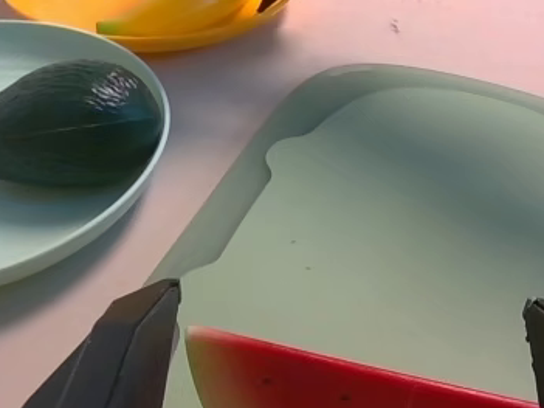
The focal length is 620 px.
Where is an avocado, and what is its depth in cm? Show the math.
Pixel: (76, 121)
Opposite edges: (57, 62), (57, 185)
Size in the image = 185 - 62 = 123 px
True size ≈ 5.6 cm
Distance from the camera = focal length · true size / size in the image = 620 · 5.6 / 123 = 28.2 cm
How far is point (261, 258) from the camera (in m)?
0.268
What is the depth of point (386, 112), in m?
0.340
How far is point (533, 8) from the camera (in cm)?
42.6
